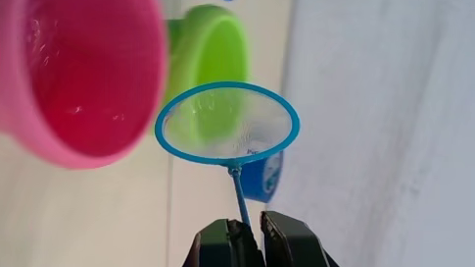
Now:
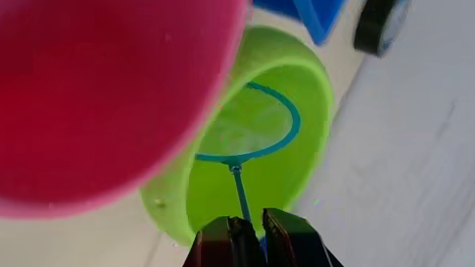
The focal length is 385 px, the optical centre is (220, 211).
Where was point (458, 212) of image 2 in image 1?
[427, 80]
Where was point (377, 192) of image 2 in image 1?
[354, 85]
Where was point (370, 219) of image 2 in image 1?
[354, 110]
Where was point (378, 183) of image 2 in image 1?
[352, 76]
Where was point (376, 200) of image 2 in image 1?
[355, 92]
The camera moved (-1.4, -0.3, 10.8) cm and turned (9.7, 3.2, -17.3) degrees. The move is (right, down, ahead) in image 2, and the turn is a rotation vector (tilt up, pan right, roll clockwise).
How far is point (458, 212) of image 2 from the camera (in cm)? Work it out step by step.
Match in image 1: (427, 80)
Lens distortion: small
Corrected for the turn = (427, 80) rotated by (-9.7, -3.2, 17.3) degrees = (413, 211)
Disparity in x = 413 - 458 = -45 px
Pixels from centre = 413 - 220 = 193 px
Depth = (focal length * move right - pixels from centre * move ahead) / disparity = (385 * (-1.4) - 193 * 10.8) / (-45) = (-539 - 2084.4) / (-45) = -2623.4 / (-45) = 58.3 cm
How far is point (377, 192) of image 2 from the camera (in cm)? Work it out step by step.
Match in image 1: (354, 85)
Lens distortion: small
Corrected for the turn = (354, 85) rotated by (-9.7, -3.2, 17.3) degrees = (347, 194)
Disparity in x = 347 - 377 = -30 px
Pixels from centre = 347 - 220 = 127 px
Depth = (focal length * move right - pixels from centre * move ahead) / disparity = (385 * (-1.4) - 127 * 10.8) / (-30) = (-539 - 1371.6) / (-30) = -1910.6 / (-30) = 63.7 cm
